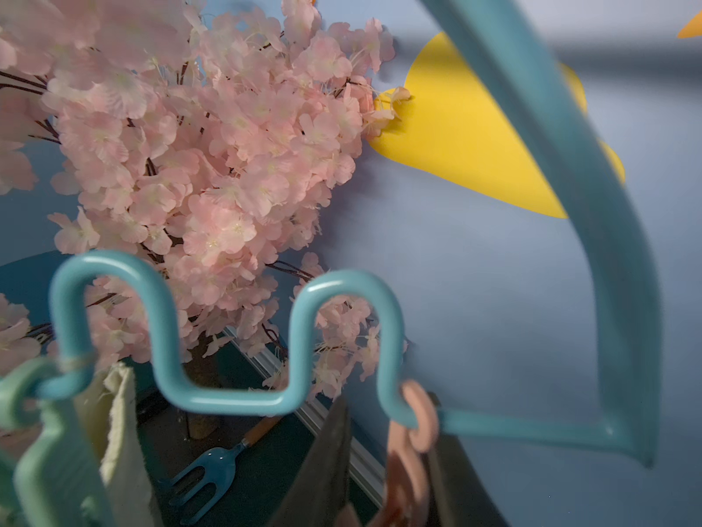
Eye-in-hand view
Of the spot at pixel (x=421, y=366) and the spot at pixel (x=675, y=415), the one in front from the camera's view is the spot at pixel (x=675, y=415).
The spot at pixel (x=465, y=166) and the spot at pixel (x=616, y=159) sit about 12 centimeters from each other.
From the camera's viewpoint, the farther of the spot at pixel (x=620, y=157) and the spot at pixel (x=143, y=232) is the spot at pixel (x=143, y=232).
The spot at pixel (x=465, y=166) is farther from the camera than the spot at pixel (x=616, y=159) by 8 centimeters.
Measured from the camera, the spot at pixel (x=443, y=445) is 7 centimeters away.
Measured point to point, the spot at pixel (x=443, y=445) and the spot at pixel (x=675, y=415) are 29 centimeters apart.
